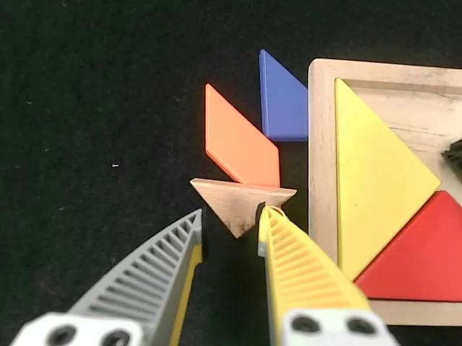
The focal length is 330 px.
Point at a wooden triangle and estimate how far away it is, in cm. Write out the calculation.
Location: (242, 197)
Edge pixels: (237, 238), (243, 183)
Size in pixels = √((243 - 237)² + (238 - 183)²) = 55 px
True size ≈ 2.5 cm
Distance from the camera = focal length × true size / size in pixels = 330 × 2.5 / 55 = 15.0 cm
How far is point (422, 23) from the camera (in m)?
0.18
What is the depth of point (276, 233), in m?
0.12
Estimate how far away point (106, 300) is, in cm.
8.4
